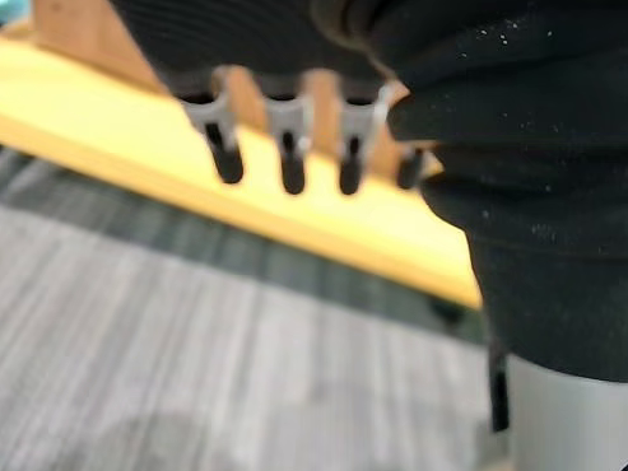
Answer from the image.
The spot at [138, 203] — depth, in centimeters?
Depth: 63.3 cm.
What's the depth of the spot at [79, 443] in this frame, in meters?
I'd say 0.381 m.
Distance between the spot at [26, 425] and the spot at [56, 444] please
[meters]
Approximately 0.037 m.
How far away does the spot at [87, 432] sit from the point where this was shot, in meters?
It's 0.390 m away.
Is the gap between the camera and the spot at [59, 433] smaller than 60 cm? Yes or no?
Yes
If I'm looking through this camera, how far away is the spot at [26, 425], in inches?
That's 14.6 in.
